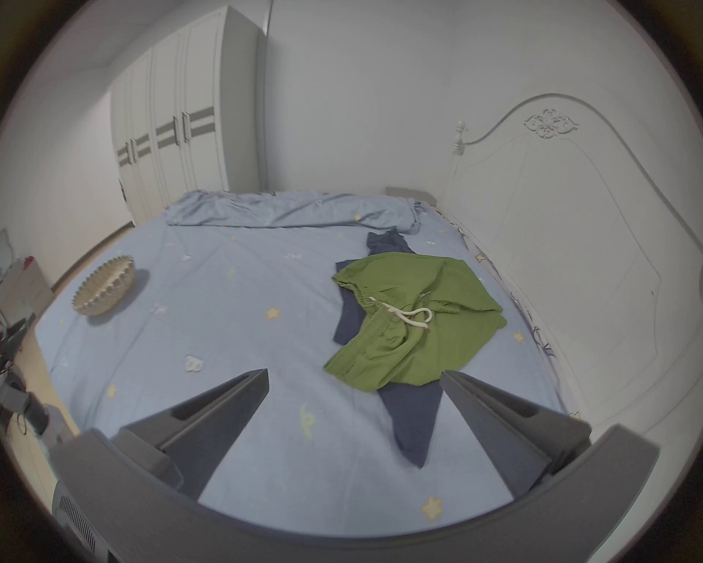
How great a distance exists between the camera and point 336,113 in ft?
4.05

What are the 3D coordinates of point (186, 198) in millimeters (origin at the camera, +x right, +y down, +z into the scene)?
(-1049, -534, 917)

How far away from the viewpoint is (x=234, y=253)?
0.58 metres

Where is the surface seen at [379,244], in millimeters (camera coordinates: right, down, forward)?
(94, -122, 608)

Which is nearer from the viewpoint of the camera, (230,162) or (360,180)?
(230,162)

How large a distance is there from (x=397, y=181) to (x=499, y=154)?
1.10m

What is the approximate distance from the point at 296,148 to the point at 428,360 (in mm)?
1816

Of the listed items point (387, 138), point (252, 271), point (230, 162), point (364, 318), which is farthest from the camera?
point (387, 138)

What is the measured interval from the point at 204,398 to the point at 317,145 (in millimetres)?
1823

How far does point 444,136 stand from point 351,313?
69.18 inches

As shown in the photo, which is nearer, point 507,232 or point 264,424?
point 264,424

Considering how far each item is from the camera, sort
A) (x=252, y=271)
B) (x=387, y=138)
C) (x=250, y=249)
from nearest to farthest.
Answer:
(x=252, y=271), (x=250, y=249), (x=387, y=138)

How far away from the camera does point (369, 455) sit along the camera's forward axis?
8.09 inches

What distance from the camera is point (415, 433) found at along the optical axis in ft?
0.72

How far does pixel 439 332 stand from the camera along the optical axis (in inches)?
14.54

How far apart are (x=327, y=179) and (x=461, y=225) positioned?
4.016ft

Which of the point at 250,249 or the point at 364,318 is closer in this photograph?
the point at 364,318

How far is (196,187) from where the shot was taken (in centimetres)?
115.2

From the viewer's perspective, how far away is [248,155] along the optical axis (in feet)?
4.29

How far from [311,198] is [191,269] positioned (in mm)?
627

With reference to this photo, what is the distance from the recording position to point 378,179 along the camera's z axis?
155.5cm

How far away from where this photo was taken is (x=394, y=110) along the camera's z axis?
3.904 ft

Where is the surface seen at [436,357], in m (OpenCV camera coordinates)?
(0.157, 0.138, 0.316)
